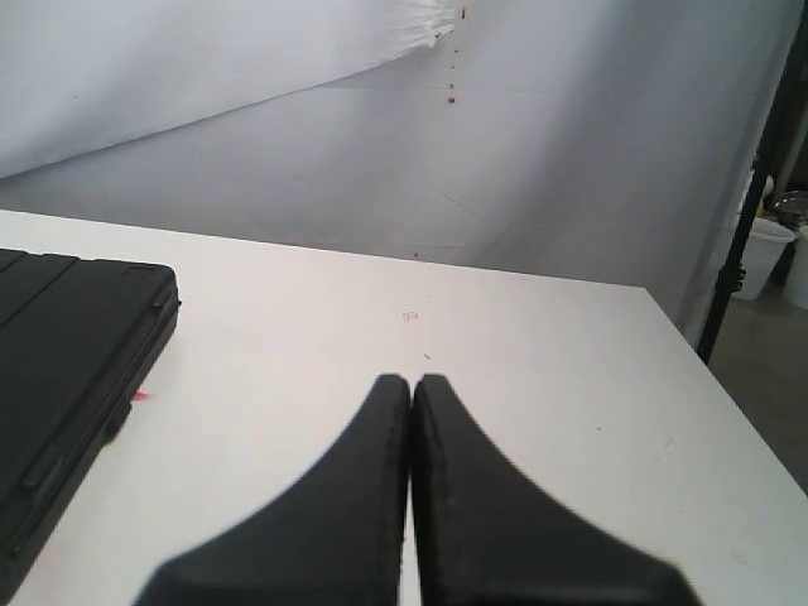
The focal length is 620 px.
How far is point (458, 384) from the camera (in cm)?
50.4
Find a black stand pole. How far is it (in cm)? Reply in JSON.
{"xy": [730, 274], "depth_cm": 98.9}
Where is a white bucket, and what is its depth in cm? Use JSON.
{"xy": [766, 243], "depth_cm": 248.7}
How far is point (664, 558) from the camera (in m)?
0.373
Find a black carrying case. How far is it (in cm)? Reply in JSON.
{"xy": [85, 325], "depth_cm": 41.5}
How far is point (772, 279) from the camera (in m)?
2.785
